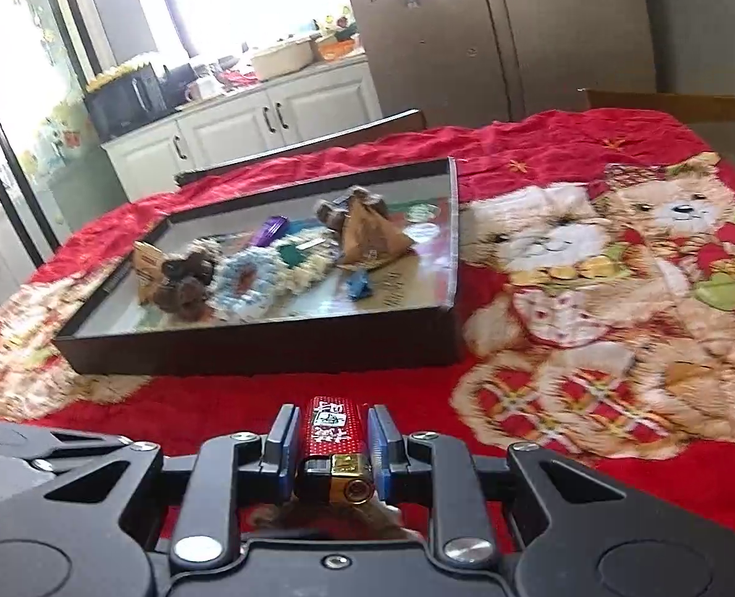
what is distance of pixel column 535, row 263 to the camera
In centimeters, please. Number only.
29.9

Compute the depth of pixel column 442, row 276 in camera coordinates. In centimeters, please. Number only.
30.6

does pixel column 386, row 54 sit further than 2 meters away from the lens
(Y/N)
N.

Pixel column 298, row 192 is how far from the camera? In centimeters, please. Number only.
43.7

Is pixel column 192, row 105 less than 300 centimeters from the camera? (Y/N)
Y.

